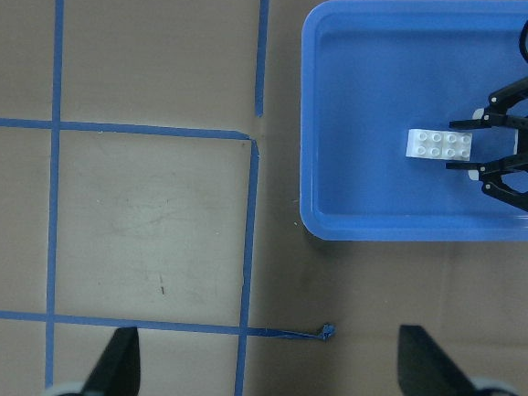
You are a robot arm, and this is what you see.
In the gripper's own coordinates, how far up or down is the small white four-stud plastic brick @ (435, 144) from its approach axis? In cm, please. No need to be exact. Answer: Up 6 centimetres
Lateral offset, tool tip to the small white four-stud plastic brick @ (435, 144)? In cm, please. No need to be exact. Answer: Right 21 centimetres
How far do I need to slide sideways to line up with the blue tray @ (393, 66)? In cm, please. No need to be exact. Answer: Right 17 centimetres
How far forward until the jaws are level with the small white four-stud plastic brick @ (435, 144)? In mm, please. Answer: Approximately 327 millimetres
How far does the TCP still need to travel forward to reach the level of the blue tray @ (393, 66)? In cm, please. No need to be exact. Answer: Approximately 35 centimetres
